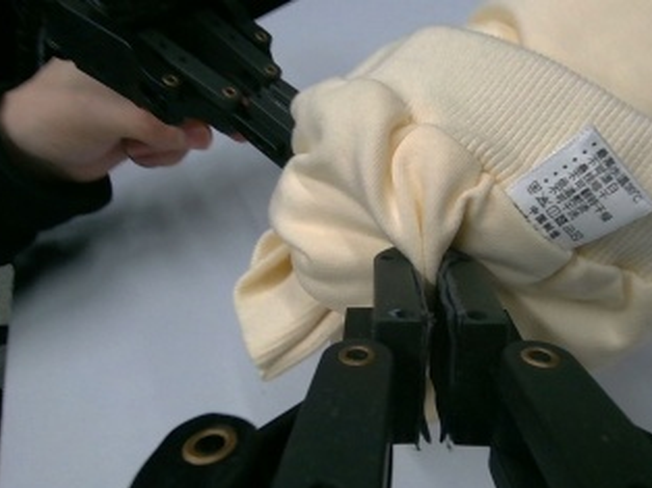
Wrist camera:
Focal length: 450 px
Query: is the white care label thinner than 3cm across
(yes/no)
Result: yes
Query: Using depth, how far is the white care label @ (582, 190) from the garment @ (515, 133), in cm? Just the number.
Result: 1.6
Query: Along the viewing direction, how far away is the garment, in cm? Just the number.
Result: 8.3
